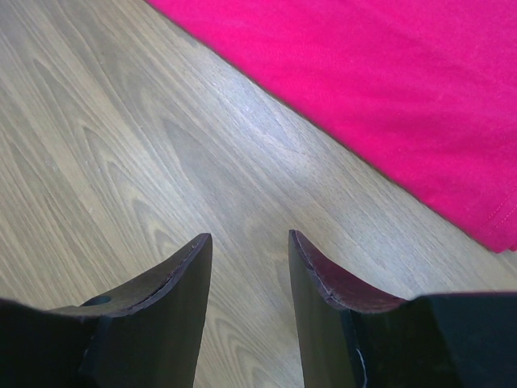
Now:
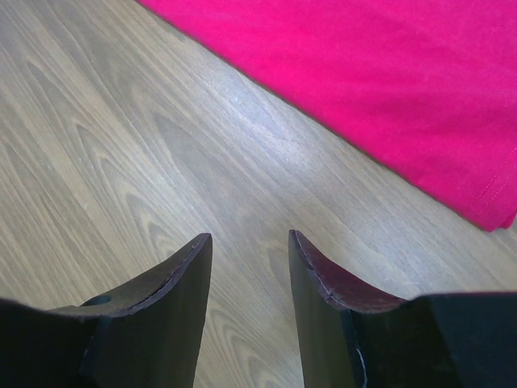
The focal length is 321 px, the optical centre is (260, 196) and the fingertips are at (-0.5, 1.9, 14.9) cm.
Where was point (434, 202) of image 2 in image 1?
[443, 221]
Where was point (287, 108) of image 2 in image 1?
[298, 120]
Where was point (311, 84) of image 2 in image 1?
[324, 97]
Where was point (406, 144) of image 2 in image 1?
[418, 162]
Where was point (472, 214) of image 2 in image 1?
[481, 235]
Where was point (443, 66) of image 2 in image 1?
[458, 86]
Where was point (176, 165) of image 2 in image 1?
[184, 172]
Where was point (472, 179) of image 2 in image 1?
[483, 200]
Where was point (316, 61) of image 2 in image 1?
[330, 74]
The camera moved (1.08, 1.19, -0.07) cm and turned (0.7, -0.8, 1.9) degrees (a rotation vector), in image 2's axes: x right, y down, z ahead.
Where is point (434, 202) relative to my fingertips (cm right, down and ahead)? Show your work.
In image 1: (443, 221)
Lens distortion: small
Without the rotation = (443, 221) rotated by (-0.7, 0.8, -1.9) degrees = (450, 219)
Disparity in y = 219 - 202 = 17 px
Pixels from centre = 219 - 196 = 23 px
Depth = (focal length * move down - pixels from centre * move ahead) / disparity = (321 * 1.19 - 23 * (-0.07)) / 17 = (381.99 - (-1.61)) / 17 = 383.6 / 17 = 22.6 cm
Right of the camera ~ 12.4 cm
Down from the camera ~ 0.4 cm
From the fingertips = (right, down, depth) - fingertips = (12.4, 0.4, 22.6) - (-0.5, 1.9, 14.9) = (12.9, -1.5, 7.7) cm
Between the fingers? no
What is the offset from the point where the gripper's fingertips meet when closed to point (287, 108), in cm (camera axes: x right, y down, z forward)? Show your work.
In image 1: (298, 120)
Lens distortion: small
Without the rotation = (298, 120) rotated by (-0.7, 0.8, -1.9) degrees = (300, 123)
Disparity in y = 123 - 108 = 15 px
Pixels from centre = 123 - 196 = -73 px
Depth = (focal length * move down - pixels from centre * move ahead) / disparity = (321 * 1.19 - (-73) * (-0.07)) / 15 = (381.99 - 5.11) / 15 = 376.88 / 15 = 25.1 cm
Right of the camera = (x - centre x) * depth / focal length = (287 - 260) * 25.1 / 321 = 2.1 cm
Down from the camera = (y - centre y) * depth / focal length = (108 - 196) * 25.1 / 321 = -6.9 cm
From the fingertips = (right, down, depth) - fingertips = (2.1, -6.9, 25.1) - (-0.5, 1.9, 14.9) = (2.6, -8.8, 10.2) cm
Between the fingers? no
